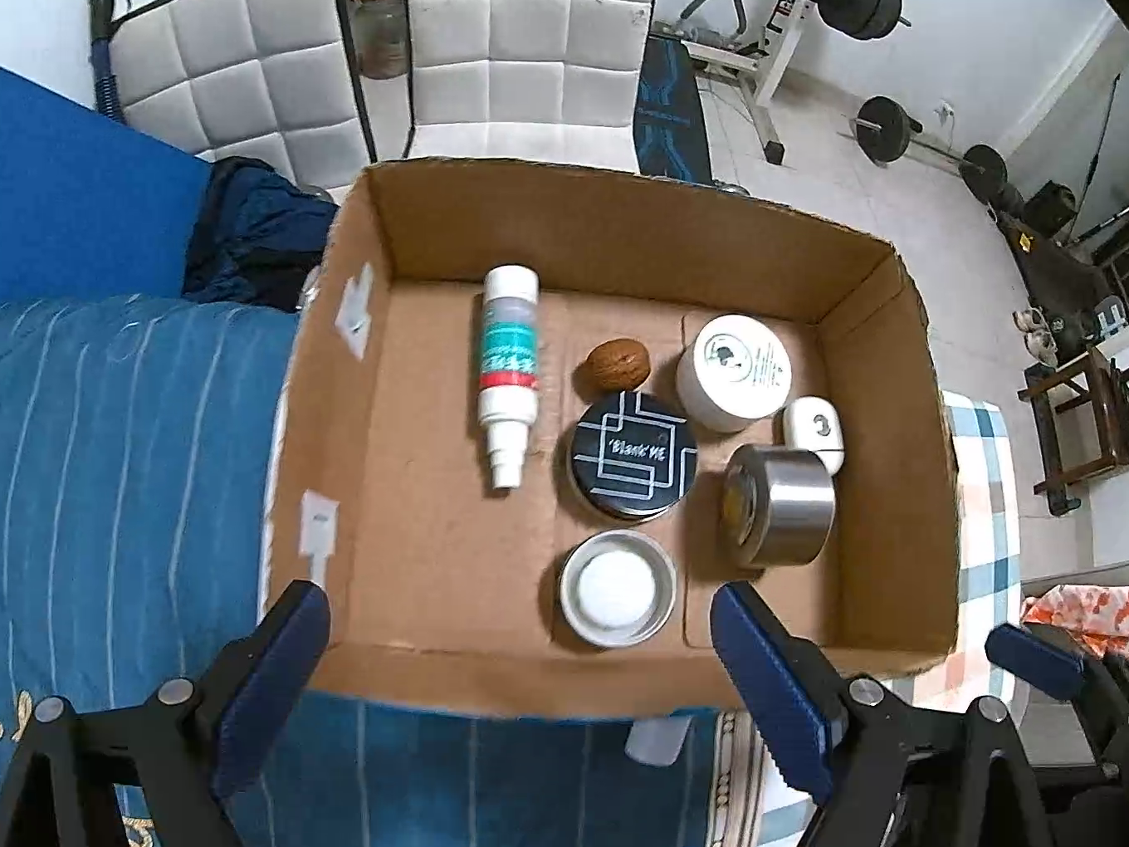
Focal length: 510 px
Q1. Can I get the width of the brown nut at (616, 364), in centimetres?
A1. 3.9

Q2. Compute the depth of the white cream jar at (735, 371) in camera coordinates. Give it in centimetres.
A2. 27.8

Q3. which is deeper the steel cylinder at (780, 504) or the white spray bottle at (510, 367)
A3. white spray bottle

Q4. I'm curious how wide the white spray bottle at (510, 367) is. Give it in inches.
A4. 1.3

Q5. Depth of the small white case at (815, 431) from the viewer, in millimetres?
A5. 288

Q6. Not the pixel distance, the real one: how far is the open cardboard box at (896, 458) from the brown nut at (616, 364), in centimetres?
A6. 18.5

